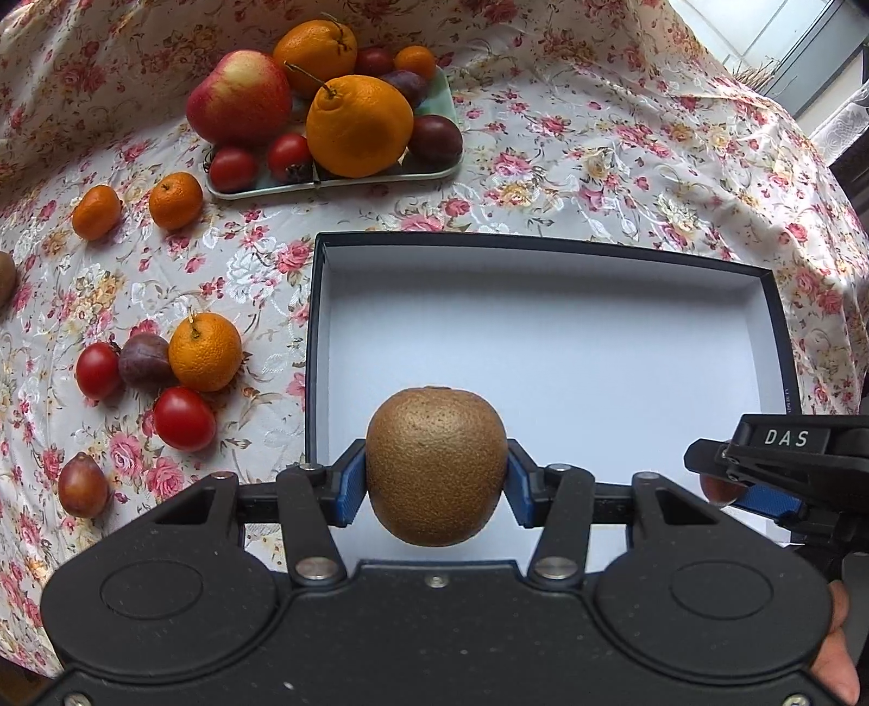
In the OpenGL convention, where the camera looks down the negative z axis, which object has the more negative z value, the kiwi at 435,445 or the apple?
the apple
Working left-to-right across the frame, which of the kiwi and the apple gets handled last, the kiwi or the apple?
the kiwi
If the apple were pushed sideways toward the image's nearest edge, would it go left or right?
left
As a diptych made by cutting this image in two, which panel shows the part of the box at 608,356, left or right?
right
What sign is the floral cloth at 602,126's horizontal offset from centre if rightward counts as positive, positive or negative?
positive
